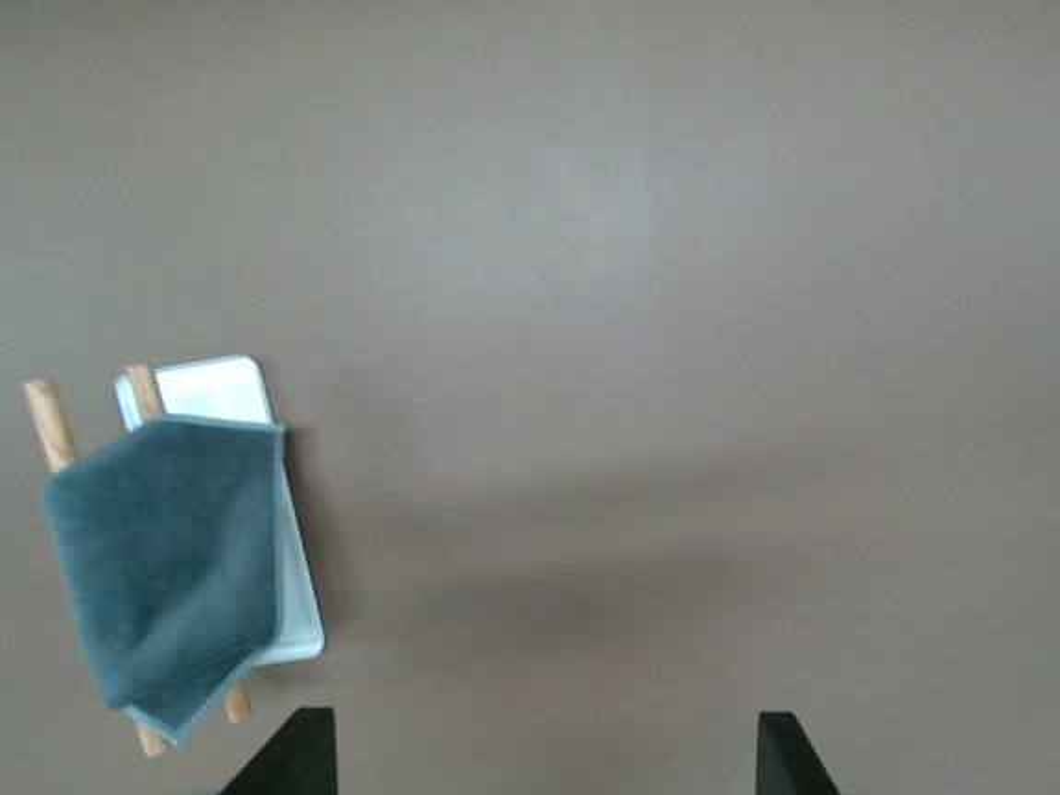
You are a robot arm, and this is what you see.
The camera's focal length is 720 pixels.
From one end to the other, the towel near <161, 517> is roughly 19.7 cm.
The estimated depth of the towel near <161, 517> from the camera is 44.0 cm.
